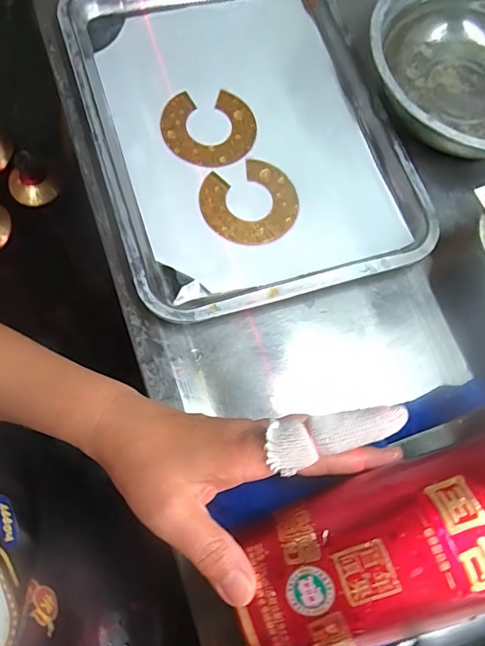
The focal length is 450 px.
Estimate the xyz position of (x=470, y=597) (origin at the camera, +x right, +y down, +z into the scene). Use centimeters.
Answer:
(10.7, 13.0, 19.5)

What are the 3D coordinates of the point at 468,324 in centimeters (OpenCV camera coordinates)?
(21.4, 0.4, 42.4)

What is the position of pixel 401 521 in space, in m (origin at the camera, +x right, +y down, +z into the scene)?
(0.077, 0.096, 0.203)

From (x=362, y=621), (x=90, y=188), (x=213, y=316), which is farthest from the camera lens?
(x=90, y=188)

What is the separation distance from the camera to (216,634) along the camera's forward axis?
0.266 metres

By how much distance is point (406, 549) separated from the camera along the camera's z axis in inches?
7.72

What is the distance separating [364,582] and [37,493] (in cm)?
28.4

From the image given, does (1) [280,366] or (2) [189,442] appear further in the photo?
(1) [280,366]

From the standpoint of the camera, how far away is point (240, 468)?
0.220 m

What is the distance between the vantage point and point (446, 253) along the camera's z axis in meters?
0.419

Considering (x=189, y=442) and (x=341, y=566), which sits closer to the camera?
(x=341, y=566)

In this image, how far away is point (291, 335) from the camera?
1.192 ft

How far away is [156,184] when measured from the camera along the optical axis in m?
0.403

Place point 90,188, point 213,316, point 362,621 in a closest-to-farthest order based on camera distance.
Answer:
point 362,621
point 213,316
point 90,188

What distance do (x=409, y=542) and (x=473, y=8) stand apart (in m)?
0.489

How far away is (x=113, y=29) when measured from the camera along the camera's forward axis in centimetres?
45.7

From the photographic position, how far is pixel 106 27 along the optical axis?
45.8 cm

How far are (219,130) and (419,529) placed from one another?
0.368 meters

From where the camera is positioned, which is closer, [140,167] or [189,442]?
[189,442]

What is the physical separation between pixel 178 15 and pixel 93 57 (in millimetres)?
99

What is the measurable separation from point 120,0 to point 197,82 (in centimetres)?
10.7

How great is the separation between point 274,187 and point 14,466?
329mm

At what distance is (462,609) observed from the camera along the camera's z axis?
0.199 m
